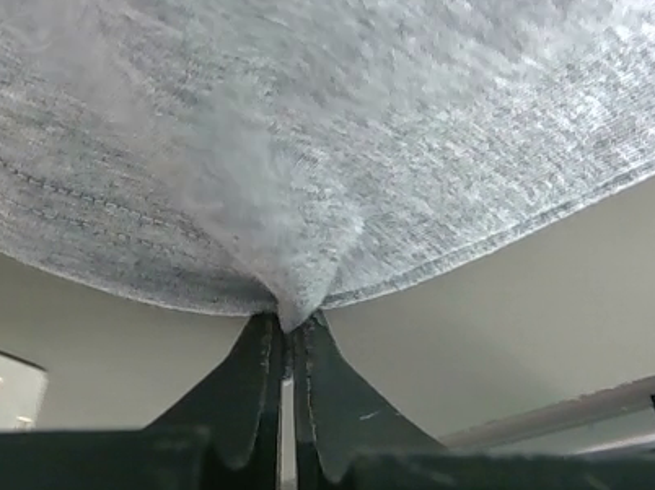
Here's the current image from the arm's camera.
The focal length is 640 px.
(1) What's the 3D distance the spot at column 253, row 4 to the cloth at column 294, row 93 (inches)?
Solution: Roughly 0.6 in in a straight line.
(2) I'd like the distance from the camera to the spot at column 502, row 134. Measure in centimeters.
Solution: Approximately 10.3 cm.
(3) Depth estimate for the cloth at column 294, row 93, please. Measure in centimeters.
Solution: Maybe 9.7 cm.
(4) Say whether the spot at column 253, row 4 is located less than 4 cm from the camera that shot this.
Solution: Nope.
